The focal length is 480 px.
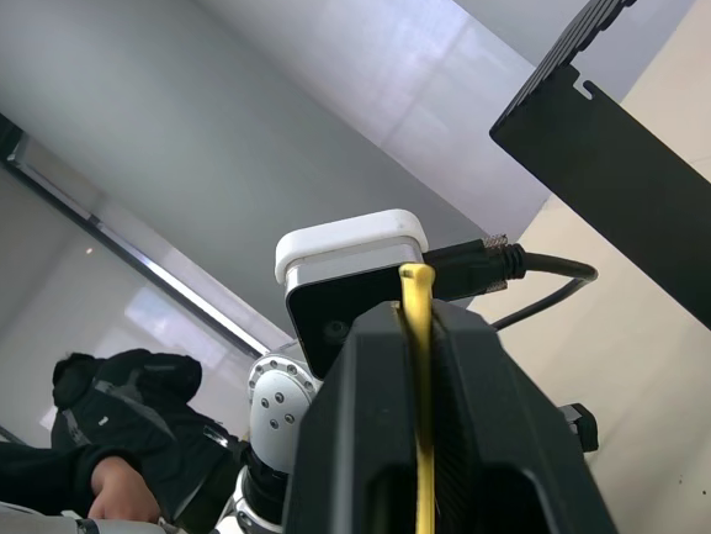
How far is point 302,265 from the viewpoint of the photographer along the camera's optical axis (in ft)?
0.489

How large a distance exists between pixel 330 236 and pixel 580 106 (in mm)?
116

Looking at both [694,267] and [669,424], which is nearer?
[694,267]

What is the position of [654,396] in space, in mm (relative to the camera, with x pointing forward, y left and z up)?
(279, -174, -75)

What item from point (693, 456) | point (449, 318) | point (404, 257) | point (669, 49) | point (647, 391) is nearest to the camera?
point (449, 318)

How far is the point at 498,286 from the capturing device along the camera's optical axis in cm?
16.2

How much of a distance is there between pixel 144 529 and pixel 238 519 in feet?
0.232

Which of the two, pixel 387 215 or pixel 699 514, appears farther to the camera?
pixel 699 514

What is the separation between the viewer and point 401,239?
0.146m

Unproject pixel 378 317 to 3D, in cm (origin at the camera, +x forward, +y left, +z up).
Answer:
(8.4, -0.4, -0.9)

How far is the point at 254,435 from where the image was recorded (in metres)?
0.270

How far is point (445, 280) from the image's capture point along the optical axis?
0.521ft

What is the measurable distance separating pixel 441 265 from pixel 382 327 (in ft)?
0.276

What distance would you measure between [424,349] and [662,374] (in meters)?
0.270

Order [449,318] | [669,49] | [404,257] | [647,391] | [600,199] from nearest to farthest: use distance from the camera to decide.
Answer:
[449,318], [404,257], [600,199], [647,391], [669,49]

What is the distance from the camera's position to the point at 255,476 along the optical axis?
279 millimetres

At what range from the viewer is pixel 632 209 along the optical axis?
0.645ft

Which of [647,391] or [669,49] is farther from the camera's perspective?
[669,49]

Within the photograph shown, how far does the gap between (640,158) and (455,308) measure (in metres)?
0.154

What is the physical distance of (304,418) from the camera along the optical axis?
0.224ft

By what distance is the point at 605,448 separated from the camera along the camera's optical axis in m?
0.287

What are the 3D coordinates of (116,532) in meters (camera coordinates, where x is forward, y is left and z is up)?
(0.306, 0.150, -0.166)

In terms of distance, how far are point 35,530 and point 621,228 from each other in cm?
34.3
